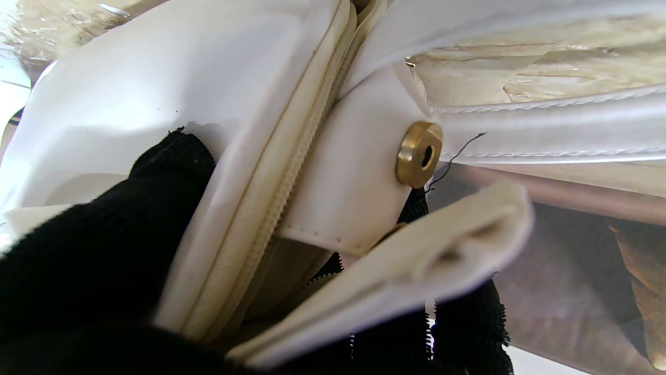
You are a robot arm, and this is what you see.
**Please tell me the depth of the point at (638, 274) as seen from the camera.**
around 32 centimeters

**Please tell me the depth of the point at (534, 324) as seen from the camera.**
around 35 centimeters

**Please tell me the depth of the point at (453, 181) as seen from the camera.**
around 41 centimeters

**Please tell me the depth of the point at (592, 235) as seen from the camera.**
around 34 centimeters

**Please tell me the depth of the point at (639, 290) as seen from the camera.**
around 31 centimeters

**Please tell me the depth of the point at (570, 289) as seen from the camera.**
around 34 centimeters

